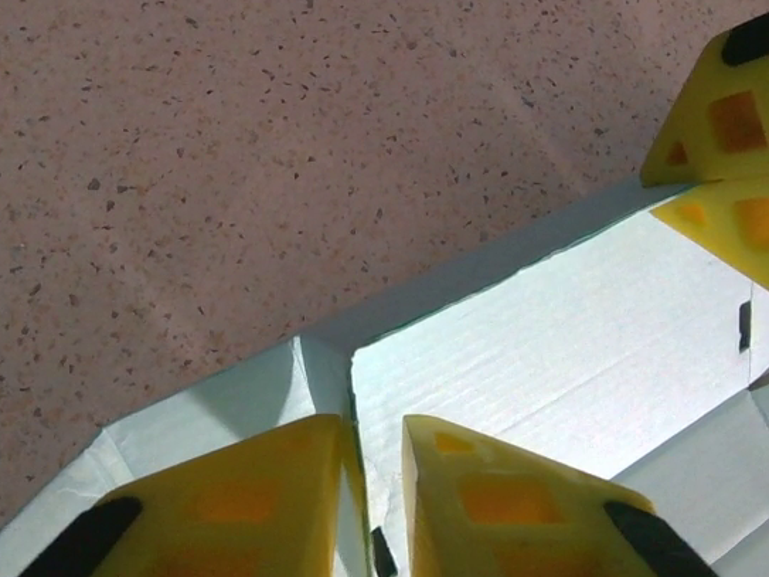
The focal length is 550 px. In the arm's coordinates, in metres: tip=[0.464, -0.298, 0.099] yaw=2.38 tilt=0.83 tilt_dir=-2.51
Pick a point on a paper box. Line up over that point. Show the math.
Paper box: at (588, 339)
Spot straight below the gripper: (321, 440)
Offset right in the image ≈ 0.076 m
Offset up in the image ≈ 0.029 m
Image right, in the arm's axes = (cos(yaw), sin(yaw)) = (cos(2.38), sin(2.38)) = (-0.724, 0.690)
Image up, in the arm's axes = (-sin(yaw), cos(yaw)) = (-0.690, -0.724)
Move = offset right × image right + offset up × image up = 0.076 × (-0.724, 0.690) + 0.029 × (-0.690, -0.724) = (-0.075, 0.031) m
New position = tip + move = (0.464, -0.298) + (-0.075, 0.031) = (0.389, -0.267) m
Length of the move = √((-0.075)² + 0.031²) = 0.081 m
Lined up before moving (within 0.02 m)? 0.081 ≥ 0.02, so no
